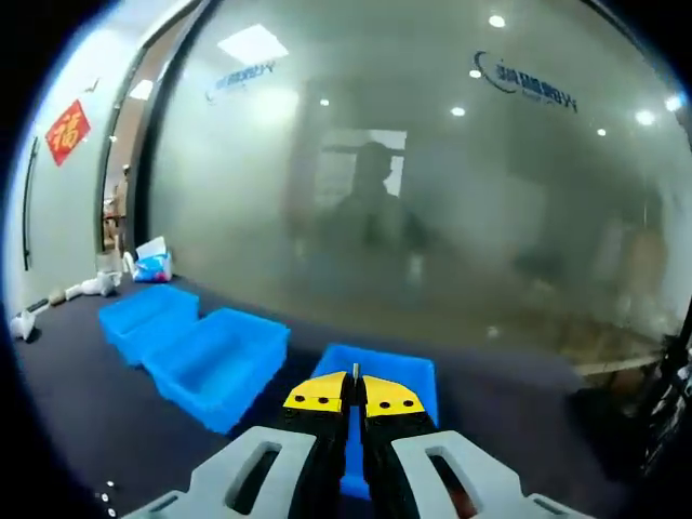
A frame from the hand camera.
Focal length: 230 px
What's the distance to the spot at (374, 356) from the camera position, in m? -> 0.247 m.
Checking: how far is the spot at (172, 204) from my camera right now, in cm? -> 48.3 cm.
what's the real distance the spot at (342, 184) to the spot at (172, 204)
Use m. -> 0.520 m.
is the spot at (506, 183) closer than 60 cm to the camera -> Yes.
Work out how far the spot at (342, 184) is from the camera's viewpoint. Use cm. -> 36.3 cm.
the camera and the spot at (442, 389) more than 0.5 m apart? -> No.
